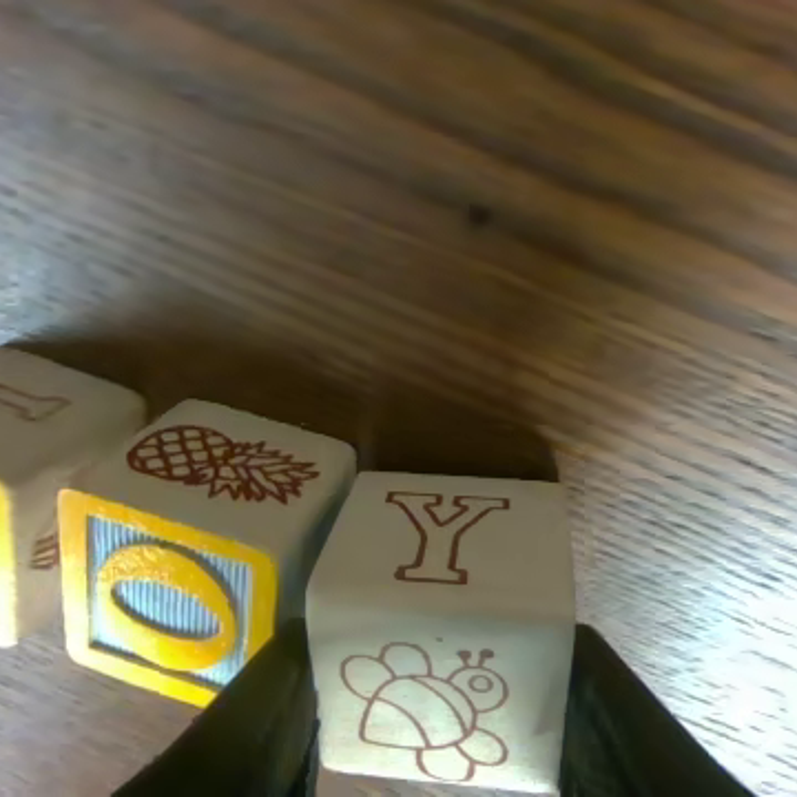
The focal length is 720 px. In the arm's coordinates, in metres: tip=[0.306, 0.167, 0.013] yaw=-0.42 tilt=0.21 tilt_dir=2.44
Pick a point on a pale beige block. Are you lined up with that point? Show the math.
Pale beige block: pixel (443, 620)
Going straight down, the gripper lands at: (434, 659)
Error right in the picture ≈ 0.002 m
Error up in the picture ≈ 0.014 m
Picture right, in the arm's axes = (cos(yaw), sin(yaw)) = (cos(-0.42), sin(-0.42)) = (0.913, -0.408)
Picture up, in the arm's axes = (-sin(yaw), cos(yaw)) = (0.408, 0.913)
Move = error right × picture right + error up × picture up = 0.002 × (0.913, -0.408) + 0.014 × (0.408, 0.913) = (0.008, 0.012) m
Target = tip + move = (0.306, 0.167) + (0.008, 0.012) = (0.314, 0.179) m
Distance to move = √(0.008² + 0.012²) = 0.014 m
Lined up (within 0.02 m)? 0.014 < 0.02, so yes
